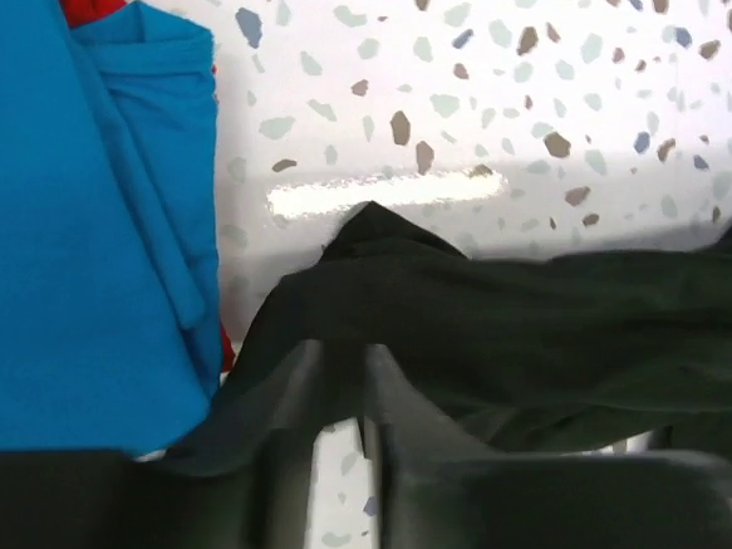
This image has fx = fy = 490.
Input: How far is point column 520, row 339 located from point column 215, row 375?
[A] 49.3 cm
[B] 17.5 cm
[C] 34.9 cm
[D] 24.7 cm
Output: B
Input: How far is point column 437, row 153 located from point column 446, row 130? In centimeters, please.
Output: 1.6 cm
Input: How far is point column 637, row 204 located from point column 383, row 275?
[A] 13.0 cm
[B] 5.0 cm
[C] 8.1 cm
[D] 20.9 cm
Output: D
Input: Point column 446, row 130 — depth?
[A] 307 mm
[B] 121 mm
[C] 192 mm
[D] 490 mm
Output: A
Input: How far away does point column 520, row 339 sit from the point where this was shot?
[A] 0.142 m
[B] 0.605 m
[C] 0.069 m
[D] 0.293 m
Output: D
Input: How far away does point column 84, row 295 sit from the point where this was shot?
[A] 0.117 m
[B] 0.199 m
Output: B
